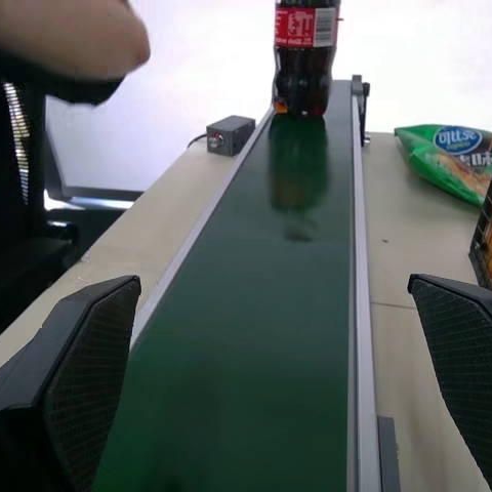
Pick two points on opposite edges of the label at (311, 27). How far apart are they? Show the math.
Physical span: about 5.6 cm
Edges: (276, 27), (337, 27)
Apparent span = 337 - 276 = 61 px
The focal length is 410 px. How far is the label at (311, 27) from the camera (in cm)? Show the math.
Depth = focal length * physical span / apparent span = 410 * 5.6 / 61 = 37.6 cm
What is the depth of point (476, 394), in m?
0.07
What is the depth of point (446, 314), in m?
0.09
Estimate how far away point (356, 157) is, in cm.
31.9
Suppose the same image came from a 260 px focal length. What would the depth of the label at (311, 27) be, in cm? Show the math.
Depth = focal length * physical span / apparent span = 260 * 5.6 / 61 = 23.9 cm
